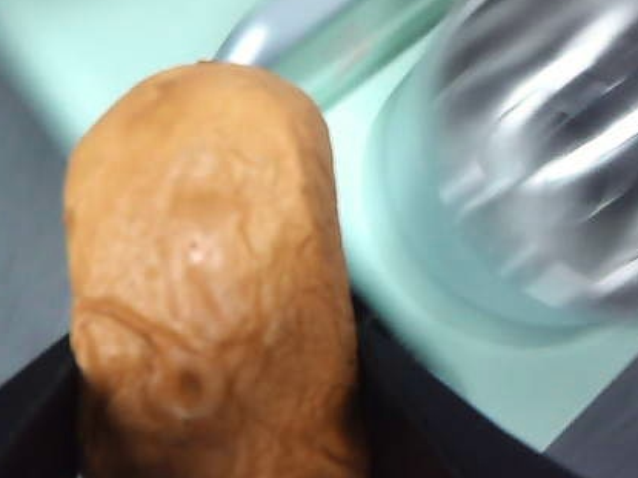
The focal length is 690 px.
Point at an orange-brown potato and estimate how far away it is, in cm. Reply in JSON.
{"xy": [214, 335], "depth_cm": 9.8}
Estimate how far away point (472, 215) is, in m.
0.254
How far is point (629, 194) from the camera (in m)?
0.250
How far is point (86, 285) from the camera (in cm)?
10.8
